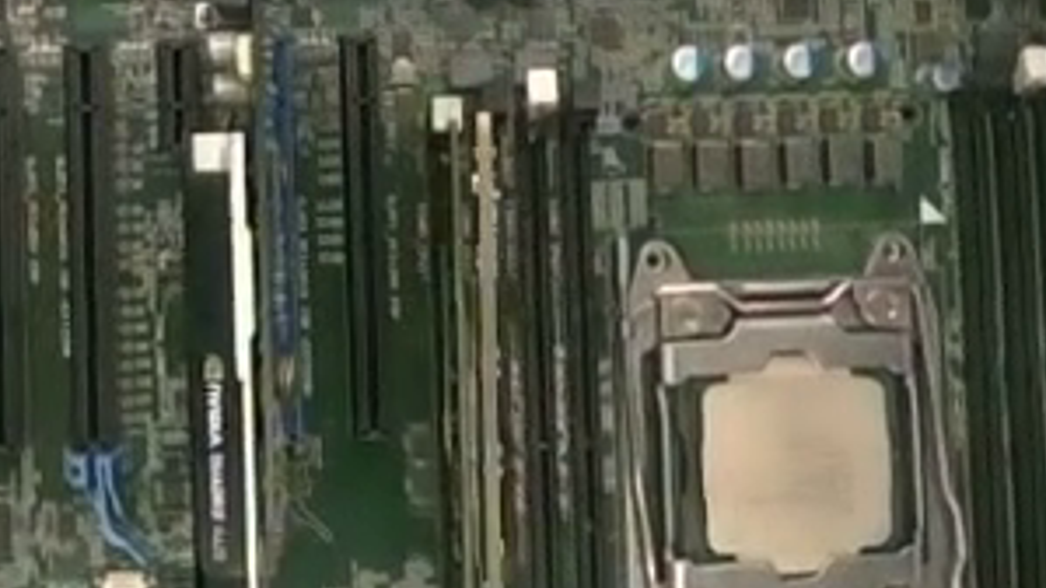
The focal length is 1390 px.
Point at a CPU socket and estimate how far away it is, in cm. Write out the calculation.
Pixel: (788, 491)
Edge pixels: (625, 470), (943, 446)
Size in pixels = √((943 − 625)² + (470 − 446)²) = 319 px
True size ≈ 7.4 cm
Depth = focal length × true size / size in pixels = 1390 × 7.4 / 319 = 32.2 cm
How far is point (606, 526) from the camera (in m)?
0.315
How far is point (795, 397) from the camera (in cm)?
31.4
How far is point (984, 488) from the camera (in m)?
0.320
